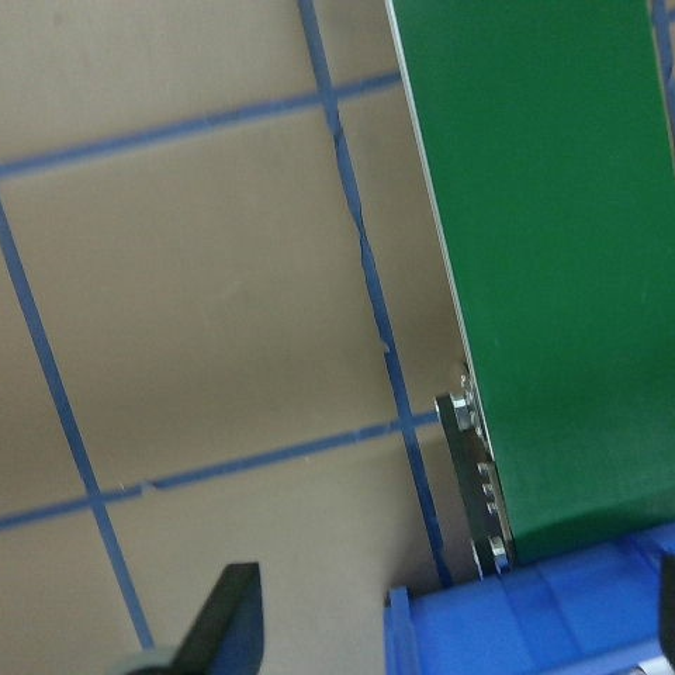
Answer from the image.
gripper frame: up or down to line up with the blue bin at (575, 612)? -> down
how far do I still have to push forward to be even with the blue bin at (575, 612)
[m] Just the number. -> 0.264
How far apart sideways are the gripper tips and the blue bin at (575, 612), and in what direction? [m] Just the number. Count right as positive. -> 0.098
